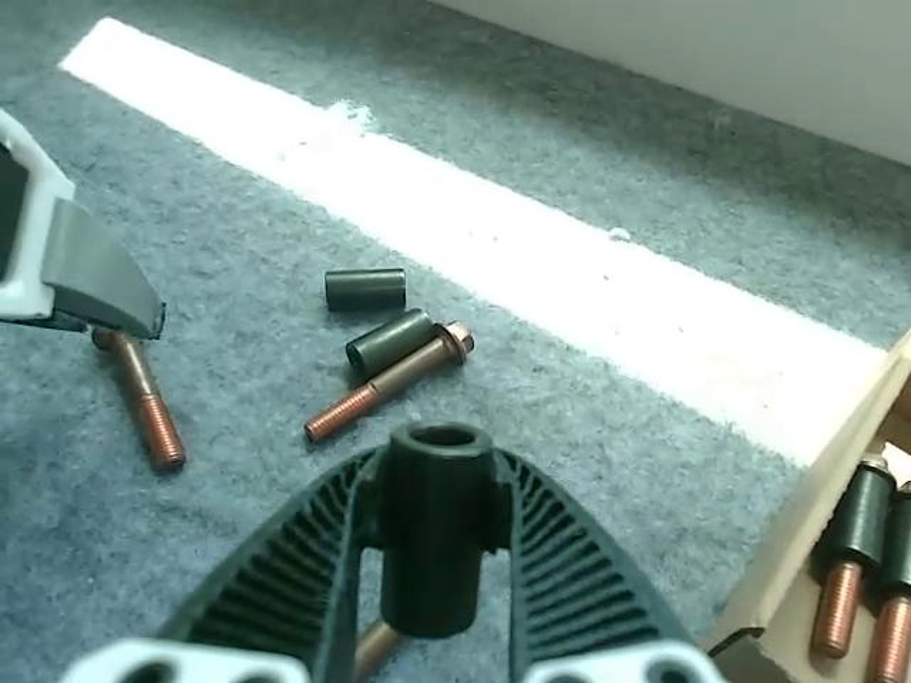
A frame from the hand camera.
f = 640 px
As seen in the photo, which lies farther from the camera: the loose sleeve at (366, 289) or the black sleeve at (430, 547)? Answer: the loose sleeve
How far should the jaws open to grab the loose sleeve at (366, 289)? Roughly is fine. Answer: 2 cm
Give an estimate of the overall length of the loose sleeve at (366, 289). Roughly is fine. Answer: 3 cm
